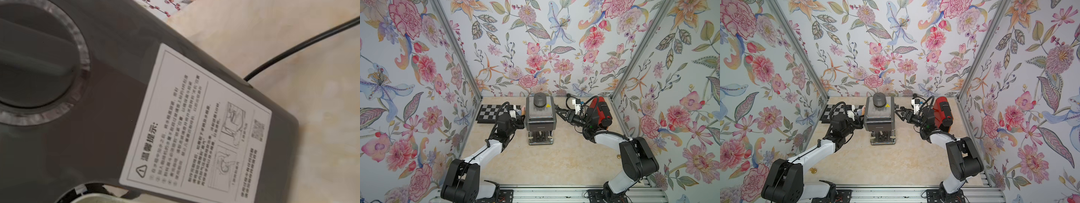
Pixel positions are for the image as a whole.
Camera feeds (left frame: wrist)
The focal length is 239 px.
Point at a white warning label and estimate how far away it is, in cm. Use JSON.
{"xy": [198, 134], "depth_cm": 17.1}
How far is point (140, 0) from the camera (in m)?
0.666
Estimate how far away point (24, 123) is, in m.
0.121
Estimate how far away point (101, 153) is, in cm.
13.8
